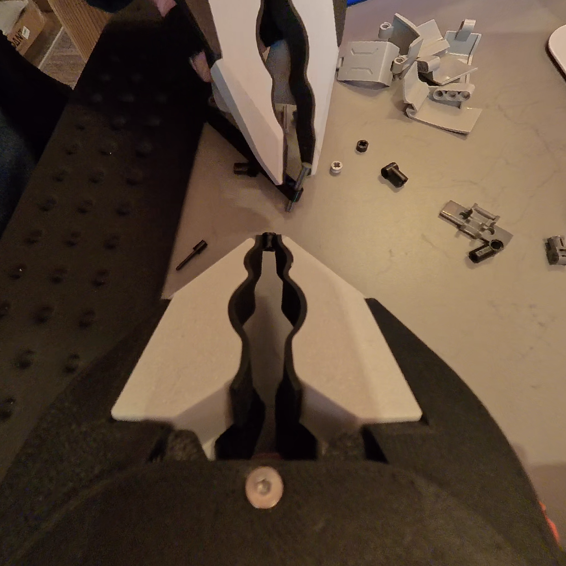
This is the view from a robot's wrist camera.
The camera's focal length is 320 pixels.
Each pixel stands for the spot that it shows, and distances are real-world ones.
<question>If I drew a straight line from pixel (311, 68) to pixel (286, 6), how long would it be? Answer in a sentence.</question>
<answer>The estimated distance from pixel (286, 6) to pixel (311, 68) is 2.9 centimetres.</answer>
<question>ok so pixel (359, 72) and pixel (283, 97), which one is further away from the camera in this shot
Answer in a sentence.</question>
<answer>Between pixel (359, 72) and pixel (283, 97), the object deeper in the scene is pixel (359, 72).</answer>
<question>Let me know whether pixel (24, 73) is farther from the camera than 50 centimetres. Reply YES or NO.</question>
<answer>NO.</answer>
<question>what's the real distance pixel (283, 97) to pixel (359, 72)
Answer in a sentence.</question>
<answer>Pixel (359, 72) lies at a distance from pixel (283, 97) of about 7.8 centimetres.</answer>
